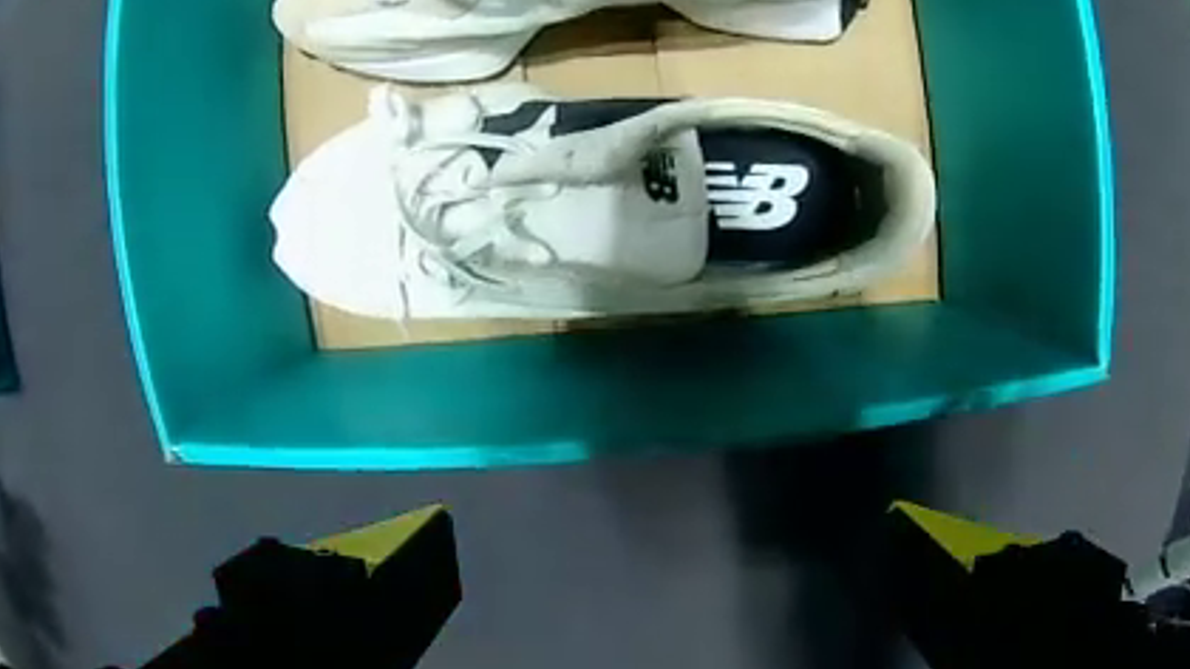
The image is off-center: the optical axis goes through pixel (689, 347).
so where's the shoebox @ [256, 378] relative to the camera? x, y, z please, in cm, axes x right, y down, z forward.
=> (-20.0, 3.7, 23.9)
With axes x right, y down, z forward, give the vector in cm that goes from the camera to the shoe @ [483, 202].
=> (-6.8, -3.6, 20.9)
